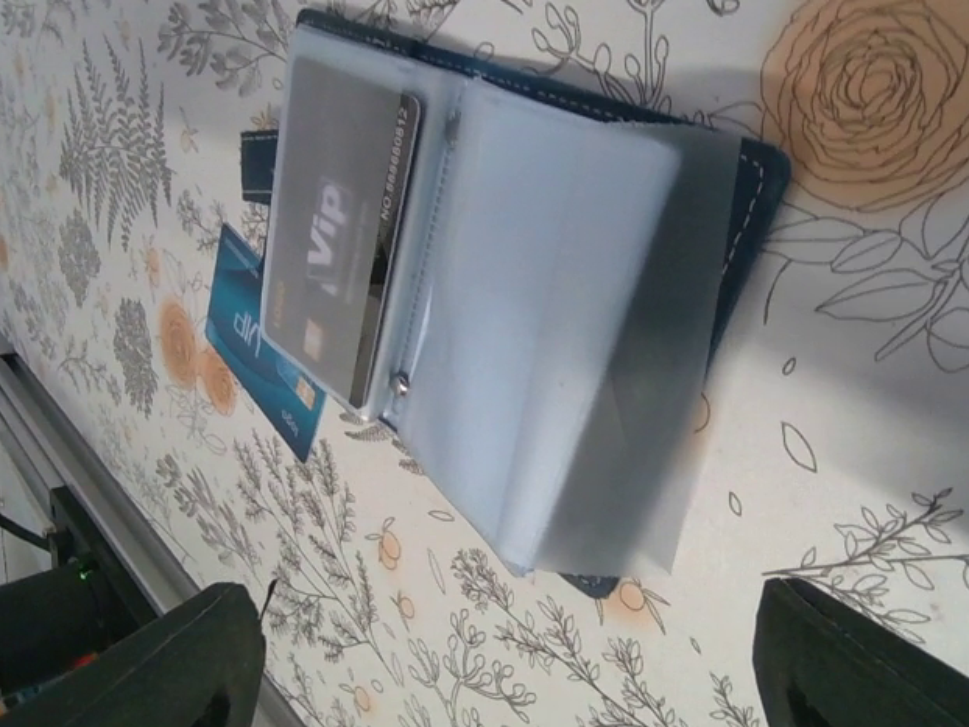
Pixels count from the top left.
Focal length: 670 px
In this image, how far are the gripper's fingertips from the black card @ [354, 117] in millimetres?
Approximately 132 millimetres
